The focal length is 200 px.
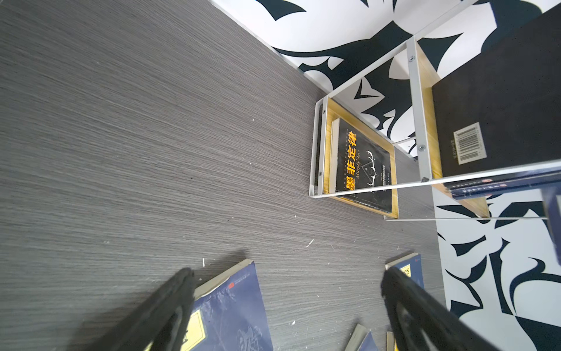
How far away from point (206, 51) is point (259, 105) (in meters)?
0.111

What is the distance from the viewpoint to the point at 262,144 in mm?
341

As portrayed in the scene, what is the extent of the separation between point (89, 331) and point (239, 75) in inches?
13.62

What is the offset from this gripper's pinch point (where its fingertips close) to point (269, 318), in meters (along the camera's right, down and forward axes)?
(-0.026, 0.158, 0.197)

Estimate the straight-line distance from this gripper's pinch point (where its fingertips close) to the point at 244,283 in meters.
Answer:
0.197

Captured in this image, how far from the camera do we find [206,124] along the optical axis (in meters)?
0.288

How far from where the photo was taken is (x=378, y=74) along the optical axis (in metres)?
0.474

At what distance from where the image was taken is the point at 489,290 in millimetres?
662

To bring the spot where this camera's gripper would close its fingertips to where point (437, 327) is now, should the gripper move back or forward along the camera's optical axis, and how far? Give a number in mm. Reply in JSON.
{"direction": "back", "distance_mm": 32}

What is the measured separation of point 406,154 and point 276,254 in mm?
678

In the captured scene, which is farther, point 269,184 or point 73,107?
point 269,184

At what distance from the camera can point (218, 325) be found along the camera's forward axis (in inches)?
9.05

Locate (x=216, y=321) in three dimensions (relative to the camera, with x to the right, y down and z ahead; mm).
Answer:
(-83, 168, 229)

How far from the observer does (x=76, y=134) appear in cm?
20.2

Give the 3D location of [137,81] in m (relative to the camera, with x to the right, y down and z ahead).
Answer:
(-0.187, -0.100, 0.244)

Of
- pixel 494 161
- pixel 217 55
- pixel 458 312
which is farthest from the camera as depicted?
pixel 458 312

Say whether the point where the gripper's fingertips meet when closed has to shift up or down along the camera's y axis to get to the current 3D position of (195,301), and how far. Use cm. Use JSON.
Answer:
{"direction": "down", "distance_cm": 8.7}

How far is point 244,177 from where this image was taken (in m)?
0.309

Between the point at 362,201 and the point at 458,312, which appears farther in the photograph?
the point at 458,312

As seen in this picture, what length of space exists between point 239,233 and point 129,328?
0.233 m

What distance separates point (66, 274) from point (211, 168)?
0.542ft

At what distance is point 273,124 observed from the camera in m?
0.365

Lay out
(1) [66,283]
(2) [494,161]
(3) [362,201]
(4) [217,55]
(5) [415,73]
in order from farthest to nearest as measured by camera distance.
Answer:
(3) [362,201], (4) [217,55], (5) [415,73], (2) [494,161], (1) [66,283]

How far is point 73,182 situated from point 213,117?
0.167 metres

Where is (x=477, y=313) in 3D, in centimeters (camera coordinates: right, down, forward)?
(64.9, 46.5, 66.9)

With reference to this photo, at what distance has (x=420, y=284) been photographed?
57.0cm

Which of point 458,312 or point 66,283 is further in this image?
point 458,312
